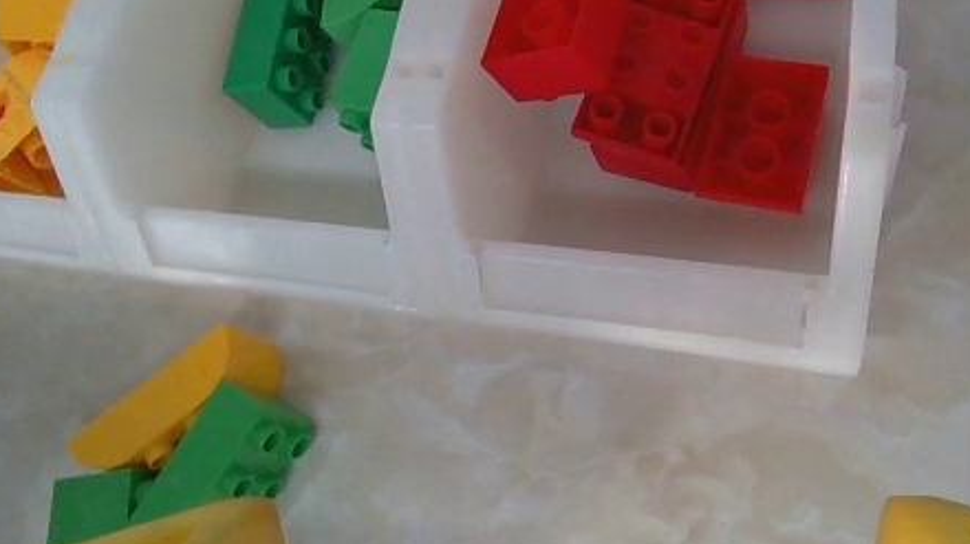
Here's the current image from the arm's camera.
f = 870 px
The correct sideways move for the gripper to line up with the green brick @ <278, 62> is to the left.
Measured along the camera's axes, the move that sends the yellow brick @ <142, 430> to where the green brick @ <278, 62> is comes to 3 centimetres to the right, 12 centimetres up and 4 centimetres forward.
